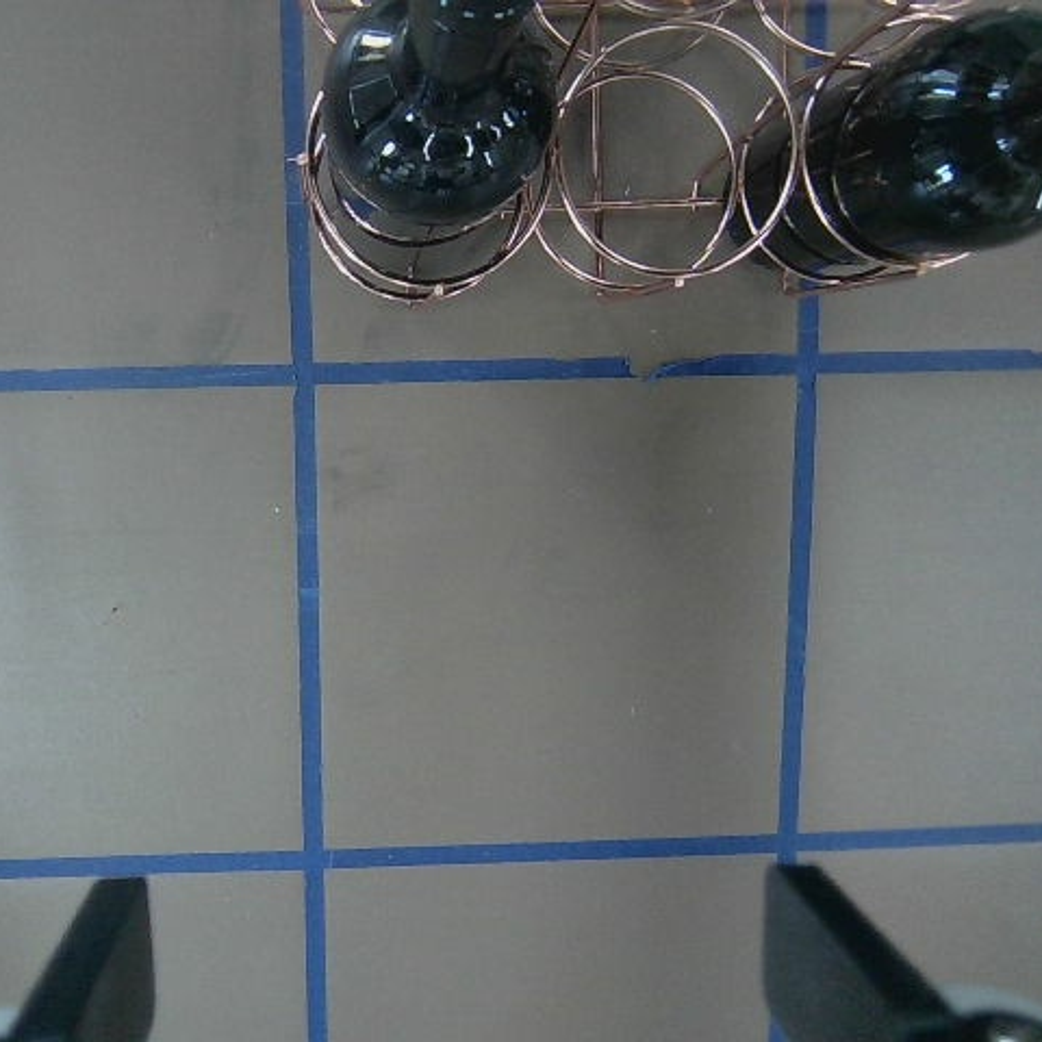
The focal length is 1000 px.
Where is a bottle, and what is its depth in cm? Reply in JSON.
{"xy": [437, 85], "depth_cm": 26.3}
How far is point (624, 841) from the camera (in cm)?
50.3
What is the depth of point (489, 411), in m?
0.472
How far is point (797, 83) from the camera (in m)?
0.434
